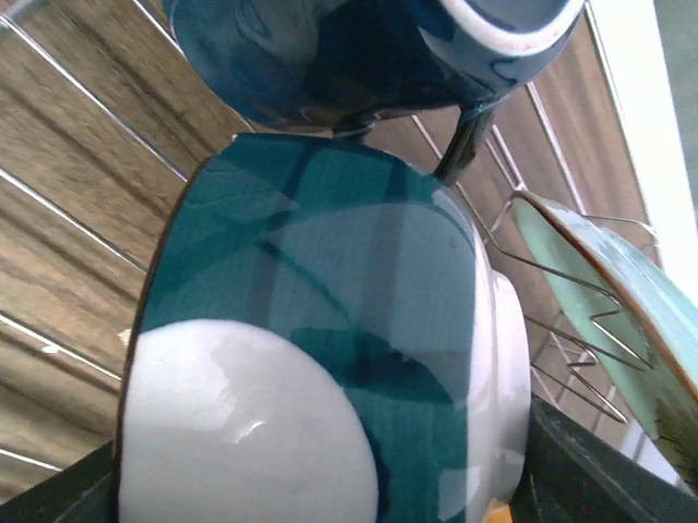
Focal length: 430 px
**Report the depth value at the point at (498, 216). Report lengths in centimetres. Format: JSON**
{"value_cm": 28.3}

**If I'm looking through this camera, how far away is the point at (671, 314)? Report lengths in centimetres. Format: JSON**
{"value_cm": 12.9}

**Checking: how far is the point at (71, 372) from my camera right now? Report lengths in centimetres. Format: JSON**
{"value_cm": 14.5}

